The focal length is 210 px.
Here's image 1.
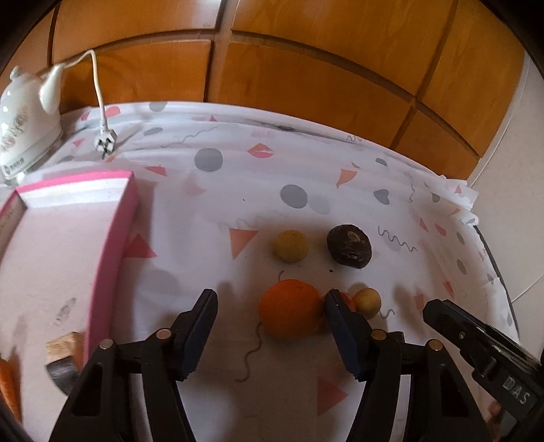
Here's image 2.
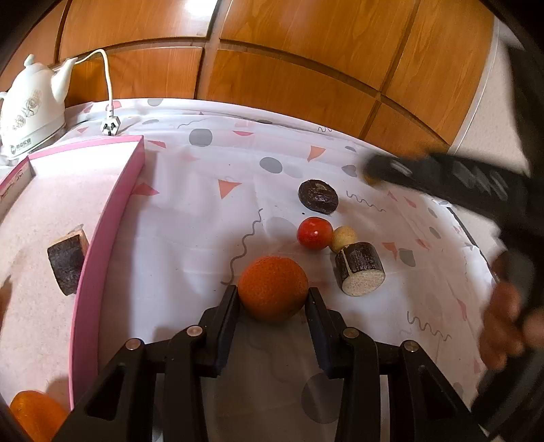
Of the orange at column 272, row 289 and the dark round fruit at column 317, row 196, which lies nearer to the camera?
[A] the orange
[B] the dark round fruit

A

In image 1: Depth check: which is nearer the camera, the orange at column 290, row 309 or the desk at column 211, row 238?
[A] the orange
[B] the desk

A

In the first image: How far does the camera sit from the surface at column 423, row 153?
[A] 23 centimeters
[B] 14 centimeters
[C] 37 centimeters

C

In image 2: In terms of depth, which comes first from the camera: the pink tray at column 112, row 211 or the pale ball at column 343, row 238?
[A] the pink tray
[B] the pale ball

A

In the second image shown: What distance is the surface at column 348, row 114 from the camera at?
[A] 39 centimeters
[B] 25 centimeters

A

